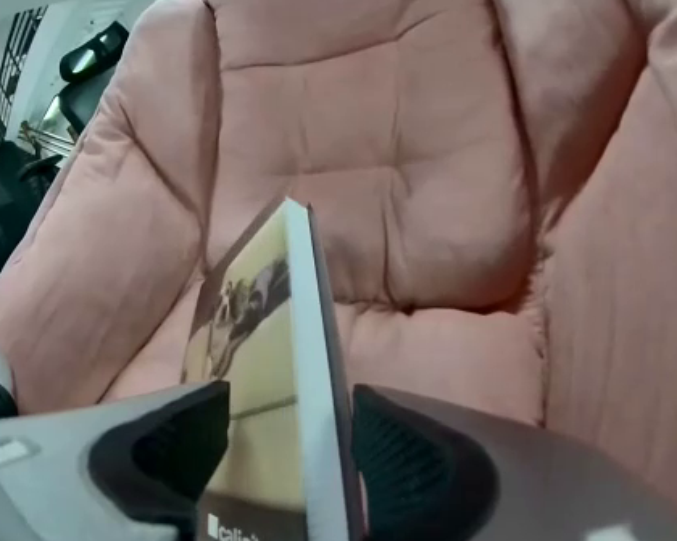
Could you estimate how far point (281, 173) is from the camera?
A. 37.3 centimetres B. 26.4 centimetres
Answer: B
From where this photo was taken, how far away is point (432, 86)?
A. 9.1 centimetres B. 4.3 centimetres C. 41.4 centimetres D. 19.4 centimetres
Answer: D
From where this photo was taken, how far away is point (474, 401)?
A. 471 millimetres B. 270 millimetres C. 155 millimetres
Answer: C
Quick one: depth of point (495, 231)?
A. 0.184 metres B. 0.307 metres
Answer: A
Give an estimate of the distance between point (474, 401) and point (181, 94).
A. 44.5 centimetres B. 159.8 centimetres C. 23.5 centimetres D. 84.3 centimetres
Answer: A
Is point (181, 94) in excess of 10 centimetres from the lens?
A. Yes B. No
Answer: A
